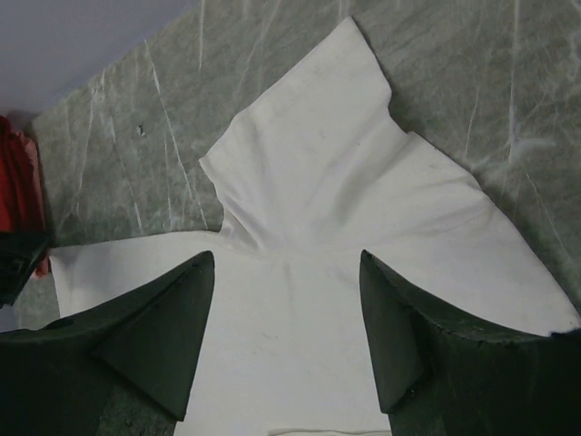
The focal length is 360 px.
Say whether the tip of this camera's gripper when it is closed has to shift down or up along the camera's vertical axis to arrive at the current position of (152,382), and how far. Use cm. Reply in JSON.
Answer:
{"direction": "down", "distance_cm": 2.3}

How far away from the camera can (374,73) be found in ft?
0.814

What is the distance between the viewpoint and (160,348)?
0.306 ft

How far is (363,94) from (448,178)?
8.4 cm

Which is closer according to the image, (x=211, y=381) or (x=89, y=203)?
(x=211, y=381)

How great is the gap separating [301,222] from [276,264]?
4.7cm

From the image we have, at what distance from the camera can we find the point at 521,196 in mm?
210

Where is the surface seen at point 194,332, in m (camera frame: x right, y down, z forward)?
(-0.035, 0.040, 0.122)

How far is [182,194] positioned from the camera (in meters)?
0.373

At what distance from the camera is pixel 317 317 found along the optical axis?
0.298 meters

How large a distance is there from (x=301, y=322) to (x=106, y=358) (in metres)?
0.251

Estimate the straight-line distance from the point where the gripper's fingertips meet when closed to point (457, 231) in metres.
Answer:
0.136

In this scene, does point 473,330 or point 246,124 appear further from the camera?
point 246,124

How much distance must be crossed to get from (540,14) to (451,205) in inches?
4.56

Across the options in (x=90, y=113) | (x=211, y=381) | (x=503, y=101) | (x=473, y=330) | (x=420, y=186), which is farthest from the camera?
(x=90, y=113)

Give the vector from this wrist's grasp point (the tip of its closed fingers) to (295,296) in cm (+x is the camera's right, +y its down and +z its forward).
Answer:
(0.3, 5.1, 15.9)

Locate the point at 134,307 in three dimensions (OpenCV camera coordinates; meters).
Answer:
(-0.040, 0.022, 0.088)

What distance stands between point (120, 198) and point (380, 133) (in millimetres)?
337

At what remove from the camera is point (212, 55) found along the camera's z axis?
0.329 m

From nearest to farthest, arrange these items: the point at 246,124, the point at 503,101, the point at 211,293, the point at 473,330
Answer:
the point at 473,330, the point at 211,293, the point at 503,101, the point at 246,124

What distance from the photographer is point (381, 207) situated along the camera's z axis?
257mm

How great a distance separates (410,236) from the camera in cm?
24.8

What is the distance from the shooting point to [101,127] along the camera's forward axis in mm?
442

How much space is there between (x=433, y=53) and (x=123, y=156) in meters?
0.356

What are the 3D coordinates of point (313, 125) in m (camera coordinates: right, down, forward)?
(0.012, -0.071, 0.279)

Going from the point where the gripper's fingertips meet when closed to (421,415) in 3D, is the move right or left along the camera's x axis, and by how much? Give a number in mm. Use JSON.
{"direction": "right", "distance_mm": 31}
